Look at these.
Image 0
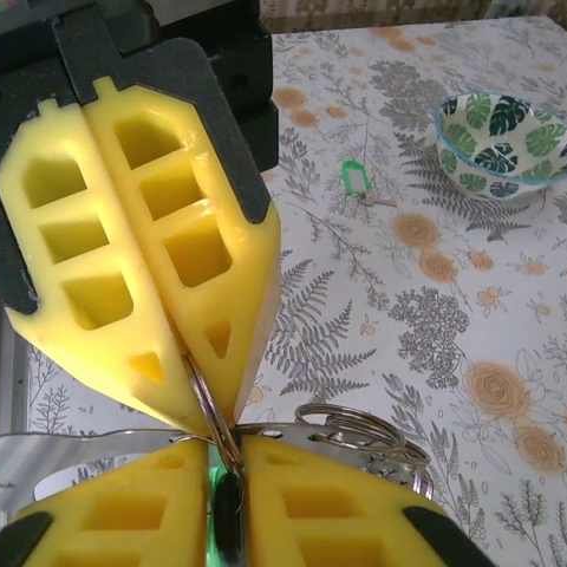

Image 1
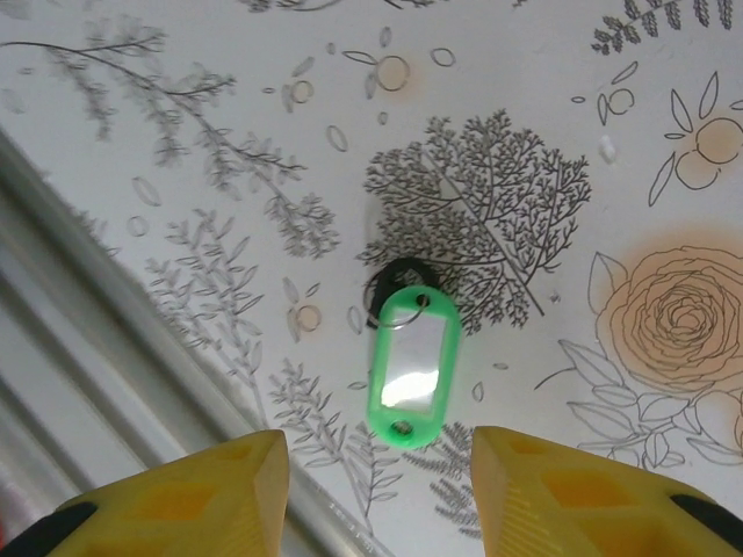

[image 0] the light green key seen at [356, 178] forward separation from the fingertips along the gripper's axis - 36 centimetres.
